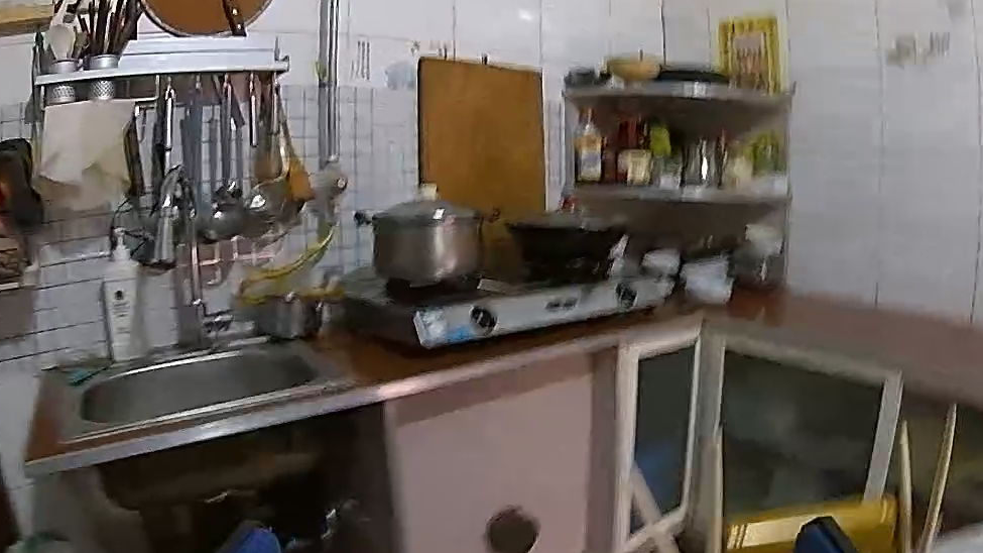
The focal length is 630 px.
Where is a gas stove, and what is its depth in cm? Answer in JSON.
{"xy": [412, 317], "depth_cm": 114.7}
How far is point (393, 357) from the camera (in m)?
1.176
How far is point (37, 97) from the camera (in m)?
0.908
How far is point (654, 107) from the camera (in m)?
1.933
